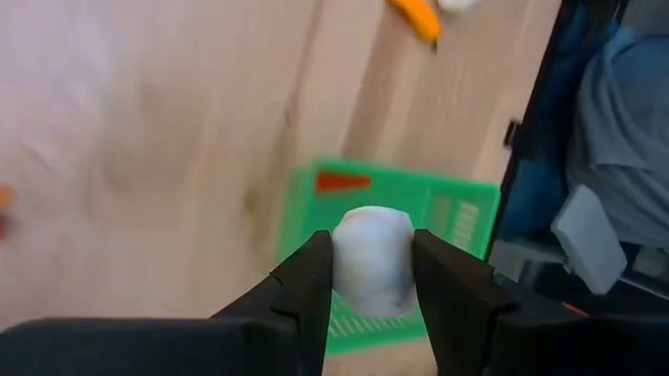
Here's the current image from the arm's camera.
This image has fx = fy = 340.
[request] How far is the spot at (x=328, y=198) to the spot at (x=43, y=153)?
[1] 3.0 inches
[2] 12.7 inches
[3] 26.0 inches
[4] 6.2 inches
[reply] 4
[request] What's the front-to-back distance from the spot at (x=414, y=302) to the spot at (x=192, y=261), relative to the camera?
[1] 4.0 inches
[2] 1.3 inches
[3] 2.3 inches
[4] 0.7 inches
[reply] 1
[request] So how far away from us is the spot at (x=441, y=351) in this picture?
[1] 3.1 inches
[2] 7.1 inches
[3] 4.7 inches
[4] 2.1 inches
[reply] 1
